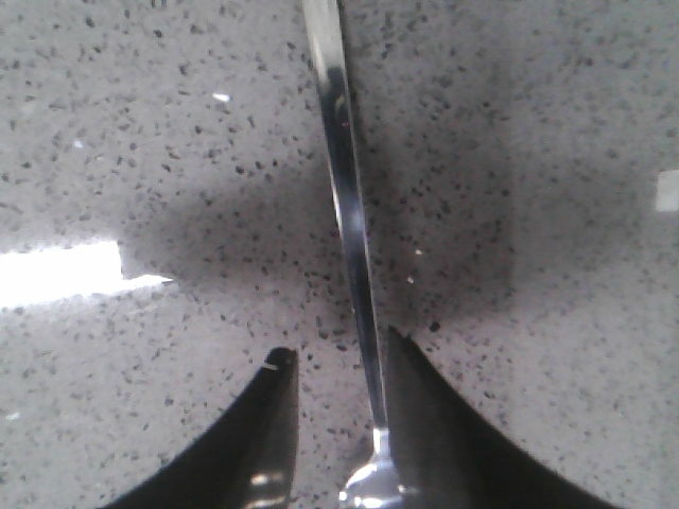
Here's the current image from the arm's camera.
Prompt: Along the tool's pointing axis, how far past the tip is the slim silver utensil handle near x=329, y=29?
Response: The slim silver utensil handle near x=329, y=29 is 4.8 centimetres ahead.

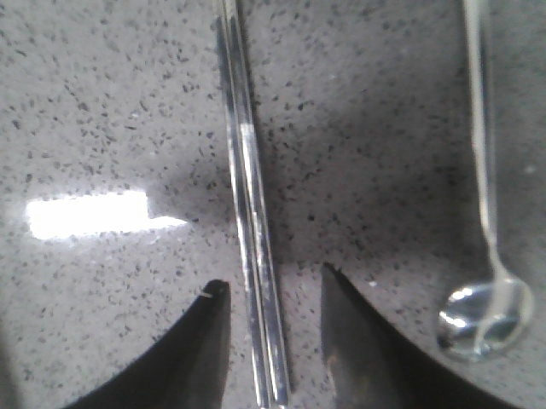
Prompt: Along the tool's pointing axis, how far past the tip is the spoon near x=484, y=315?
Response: The spoon near x=484, y=315 is 4.3 centimetres ahead.

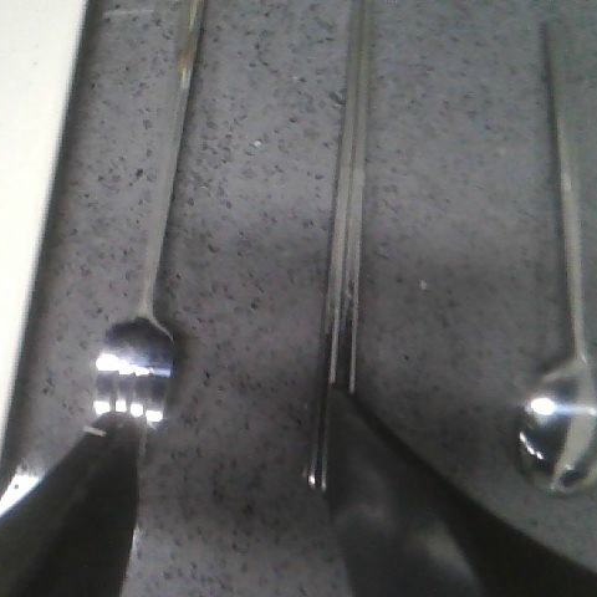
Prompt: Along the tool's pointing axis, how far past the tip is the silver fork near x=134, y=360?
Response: The silver fork near x=134, y=360 is 8.7 centimetres ahead.

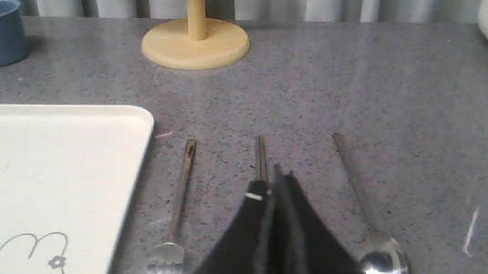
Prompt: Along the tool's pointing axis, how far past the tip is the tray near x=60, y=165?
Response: The tray near x=60, y=165 is 25.9 centimetres ahead.

